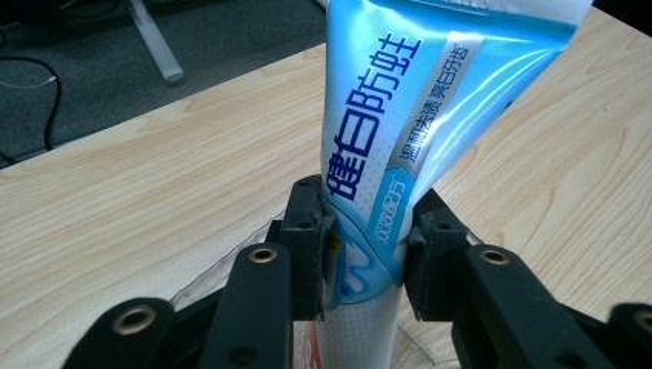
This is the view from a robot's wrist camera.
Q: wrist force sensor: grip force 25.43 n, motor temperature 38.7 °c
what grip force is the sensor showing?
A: 25.43 n
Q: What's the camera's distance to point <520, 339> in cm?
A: 5.1 centimetres
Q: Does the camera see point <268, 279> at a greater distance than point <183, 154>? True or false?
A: False
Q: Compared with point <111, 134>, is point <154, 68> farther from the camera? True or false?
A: True
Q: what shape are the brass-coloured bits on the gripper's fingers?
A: small round rings
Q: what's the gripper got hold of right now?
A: a blue and white toothpaste tube
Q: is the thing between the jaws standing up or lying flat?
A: it's being held roughly upright, with its flat crimped end at the top.
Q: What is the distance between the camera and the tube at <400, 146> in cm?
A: 7.6 centimetres
